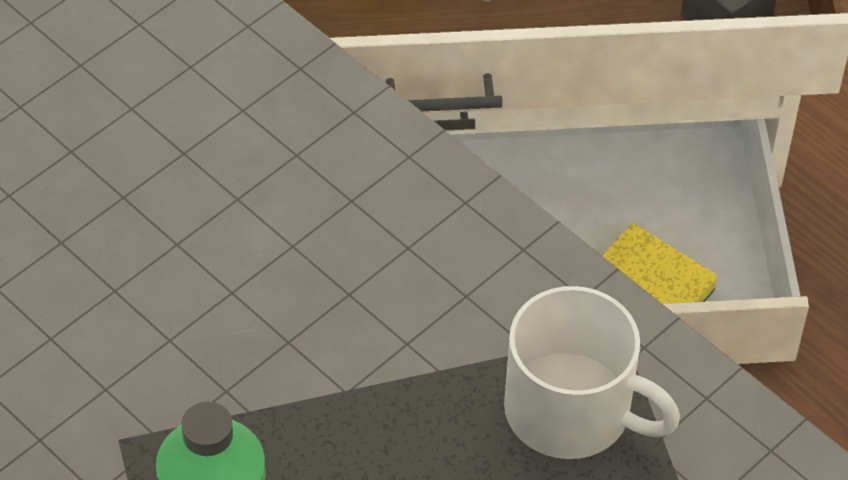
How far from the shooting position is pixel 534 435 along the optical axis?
1.67m

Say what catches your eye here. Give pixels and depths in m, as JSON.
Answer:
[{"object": "mug", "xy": [577, 358], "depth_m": 1.717}]

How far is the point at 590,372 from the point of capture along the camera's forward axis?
171.1 centimetres

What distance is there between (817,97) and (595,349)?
3.897 ft

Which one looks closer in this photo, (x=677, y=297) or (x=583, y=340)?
(x=583, y=340)

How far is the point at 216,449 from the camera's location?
151.1cm

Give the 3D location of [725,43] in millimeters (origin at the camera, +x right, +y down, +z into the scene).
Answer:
(267, -174, 2273)

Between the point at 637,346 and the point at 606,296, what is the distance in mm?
43

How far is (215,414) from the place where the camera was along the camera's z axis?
4.975 feet

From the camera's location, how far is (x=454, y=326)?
5.697 feet

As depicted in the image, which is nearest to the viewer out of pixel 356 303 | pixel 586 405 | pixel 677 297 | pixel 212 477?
pixel 212 477

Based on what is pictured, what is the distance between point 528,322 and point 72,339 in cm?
30.9

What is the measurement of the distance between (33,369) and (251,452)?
0.23m

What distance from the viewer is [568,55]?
7.443 feet

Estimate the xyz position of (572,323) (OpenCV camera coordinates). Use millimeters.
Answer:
(98, 55, 1691)

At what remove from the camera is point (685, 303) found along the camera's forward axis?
8.261 feet

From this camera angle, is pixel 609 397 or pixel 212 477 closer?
pixel 212 477

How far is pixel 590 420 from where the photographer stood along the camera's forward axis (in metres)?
1.64
